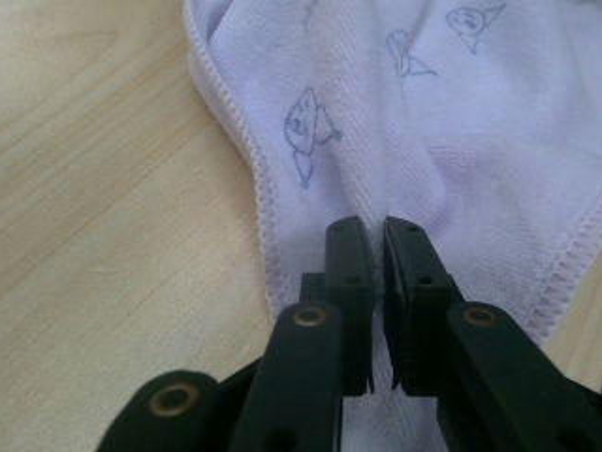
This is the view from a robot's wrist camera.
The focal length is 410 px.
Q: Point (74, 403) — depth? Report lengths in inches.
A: Close to 3.6 in.
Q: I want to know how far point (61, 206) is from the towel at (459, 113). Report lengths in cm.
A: The distance is about 12.9 cm.
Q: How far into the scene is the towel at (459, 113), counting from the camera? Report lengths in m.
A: Roughly 0.143 m from the viewpoint.
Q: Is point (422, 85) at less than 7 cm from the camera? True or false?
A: False.
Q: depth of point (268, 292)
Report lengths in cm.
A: Point (268, 292) sits about 10.5 cm away.
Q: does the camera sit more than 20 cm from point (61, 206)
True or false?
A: False.
